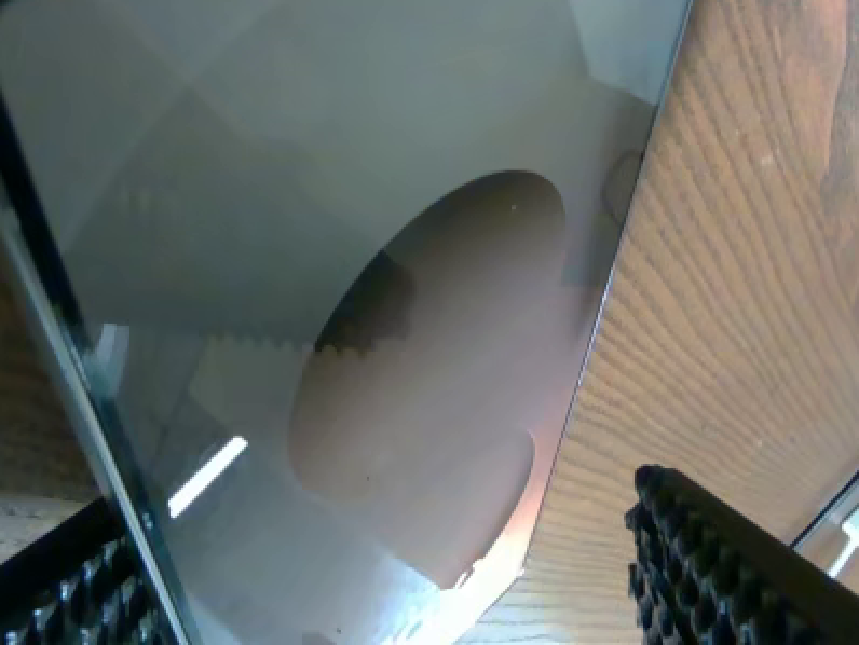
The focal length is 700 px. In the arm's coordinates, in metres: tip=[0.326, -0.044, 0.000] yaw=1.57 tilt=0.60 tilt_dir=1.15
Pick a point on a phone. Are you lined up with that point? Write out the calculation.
Phone: at (303, 95)
Going straight down, the gripper lands at: (383, 473)
Gap right in the image ≈ -0.007 m
Gap up in the image ≈ 0.060 m
Image right, in the arm's axes = (cos(yaw), sin(yaw)) = (cos(1.57), sin(1.57)) = (0.001, 1.000)
Image up, in the arm's axes = (-sin(yaw), cos(yaw)) = (-1.000, 0.001)
Move = gap right * image right + gap up * image up = -0.007 * (0.001, 1.000) + 0.060 * (-1.000, 0.001) = (-0.060, -0.007) m
Target = tip + move = (0.326, -0.044) + (-0.060, -0.007) = (0.266, -0.051) m
Distance to move = sqrt((-0.060)^2 + (-0.007)^2) = 0.060 m
Lined up (within 0.02 m)? 0.060 >= 0.02, so no
